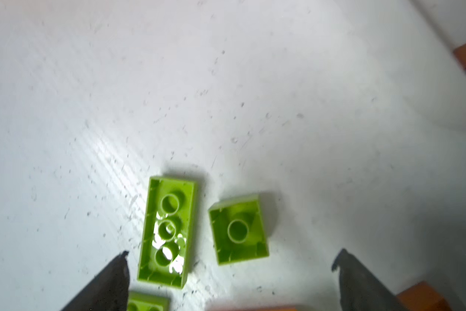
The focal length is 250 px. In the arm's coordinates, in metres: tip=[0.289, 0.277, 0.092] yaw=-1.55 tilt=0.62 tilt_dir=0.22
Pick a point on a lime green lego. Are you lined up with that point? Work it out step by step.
Lime green lego: pixel (234, 216)
Where the gripper would land if lowered vertically: (246, 225)
Gap right in the picture: about -0.007 m
Gap up in the picture: about 0.004 m
Picture right, in the arm's axes = (cos(yaw), sin(yaw)) = (cos(-1.55), sin(-1.55)) = (0.021, -1.000)
Picture up, in the arm's axes = (-sin(yaw), cos(yaw)) = (1.000, 0.021)
Move = gap right * picture right + gap up * picture up = -0.007 * (0.021, -1.000) + 0.004 * (1.000, 0.021) = (0.004, 0.007) m
Goal = tip + move = (0.289, 0.277) + (0.004, 0.007) = (0.293, 0.284) m
Length of the move = sqrt(0.004^2 + 0.007^2) = 0.008 m
Lined up (within 0.02 m)? 0.008 < 0.02, so yes
